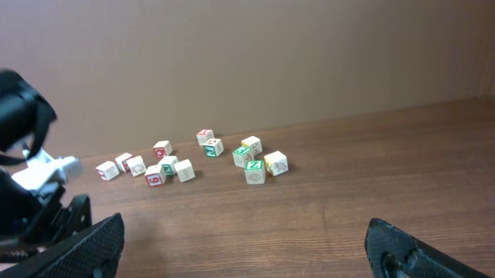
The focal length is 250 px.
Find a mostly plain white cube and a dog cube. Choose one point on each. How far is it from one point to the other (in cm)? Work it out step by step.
Mostly plain white cube: at (107, 169), depth: about 53.8 cm
Dog cube: at (184, 170), depth: about 47.7 cm
Offset in the image plane: about 18.3 cm
Depth offset = 53.8 - 47.7 = 6.1 cm
Total distance = sqrt(offset in the image plane^2 + depth offset^2) = sqrt(18.3^2 + 6.1^2) = 19.3 cm
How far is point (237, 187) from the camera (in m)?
0.44
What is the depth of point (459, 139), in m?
0.44
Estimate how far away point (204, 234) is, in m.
0.35
